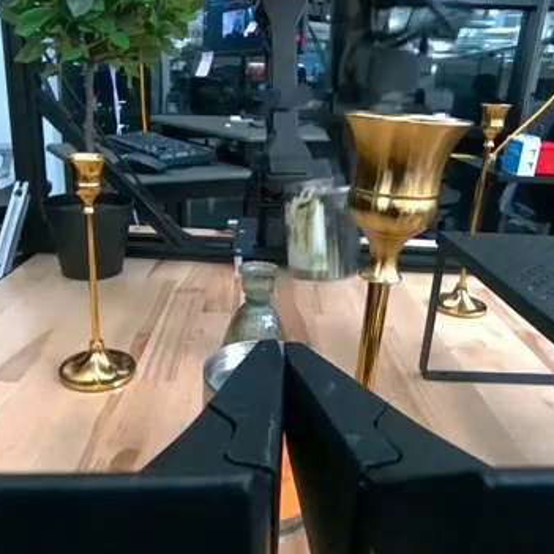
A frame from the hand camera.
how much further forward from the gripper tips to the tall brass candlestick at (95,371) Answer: 29.5 cm
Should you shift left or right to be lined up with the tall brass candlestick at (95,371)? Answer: left
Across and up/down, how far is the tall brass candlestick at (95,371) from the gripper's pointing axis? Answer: left by 14.0 cm, then down by 18.4 cm
